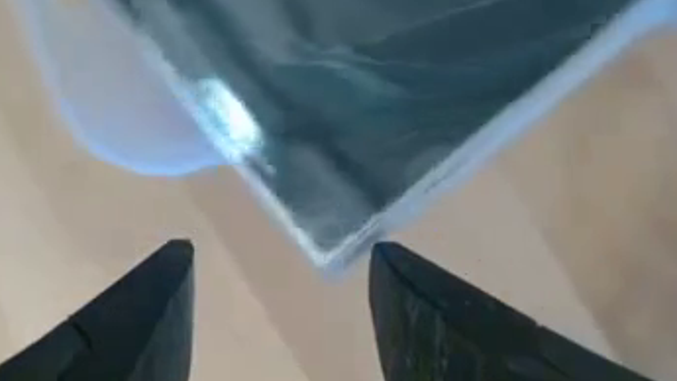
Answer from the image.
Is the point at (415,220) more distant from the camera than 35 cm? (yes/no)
no

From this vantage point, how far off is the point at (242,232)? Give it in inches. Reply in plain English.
The distance between the lens and the point at (242,232) is 8.7 in.

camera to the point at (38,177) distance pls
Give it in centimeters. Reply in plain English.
Measured from the camera, the point at (38,177) is 22.5 cm away.

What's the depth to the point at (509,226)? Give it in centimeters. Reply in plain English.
The point at (509,226) has a depth from the camera of 21.2 cm.

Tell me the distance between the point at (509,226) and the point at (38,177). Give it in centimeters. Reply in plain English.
A string stretched from the point at (509,226) to the point at (38,177) would measure 16.6 cm.

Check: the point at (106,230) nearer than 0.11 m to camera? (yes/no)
no

